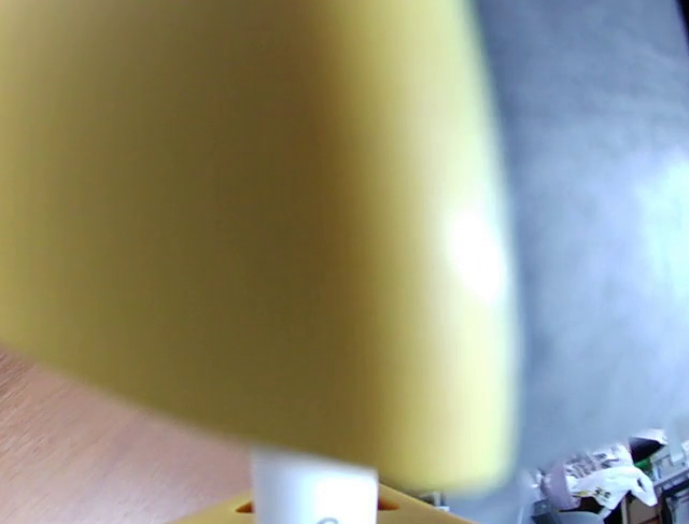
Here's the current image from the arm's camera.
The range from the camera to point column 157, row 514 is 8.6 in.
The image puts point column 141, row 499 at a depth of 8.6 in.
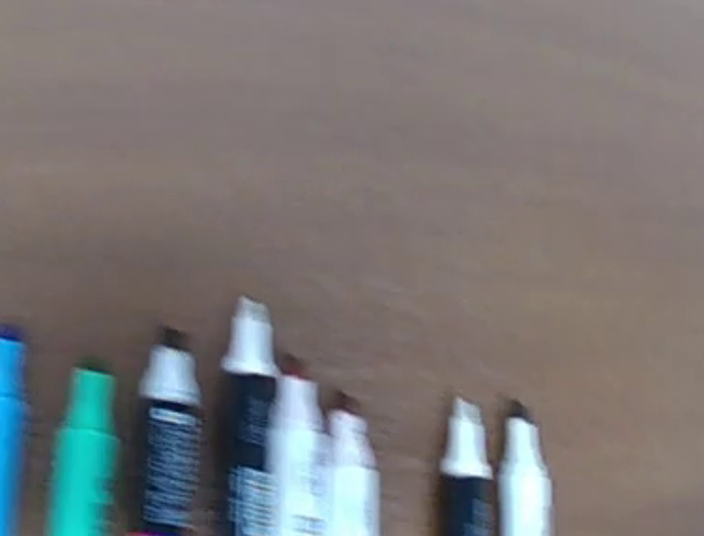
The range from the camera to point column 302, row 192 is 11.6 in.
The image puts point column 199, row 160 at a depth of 11.4 in.
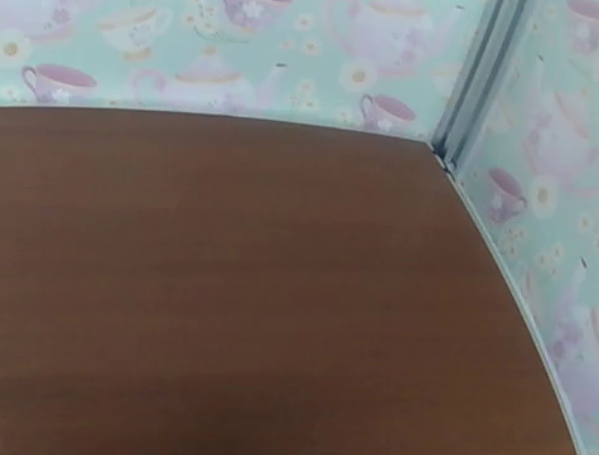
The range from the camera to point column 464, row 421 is 11.4 in.
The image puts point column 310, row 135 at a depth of 18.3 in.
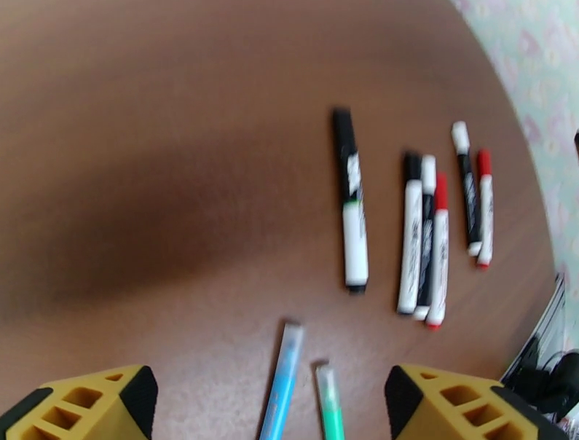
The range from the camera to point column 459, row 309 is 10.7 in.
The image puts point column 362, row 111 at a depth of 10.2 in.
